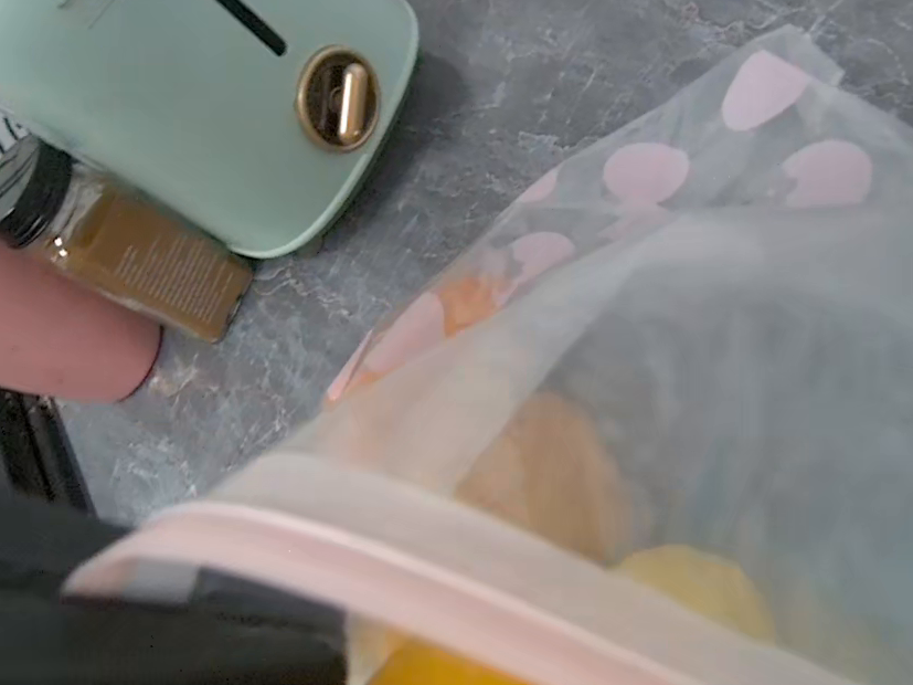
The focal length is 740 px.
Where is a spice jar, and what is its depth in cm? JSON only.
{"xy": [52, 207], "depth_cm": 29.5}
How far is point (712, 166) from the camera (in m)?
0.26
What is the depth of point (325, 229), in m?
0.34
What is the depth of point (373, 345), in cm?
30.8
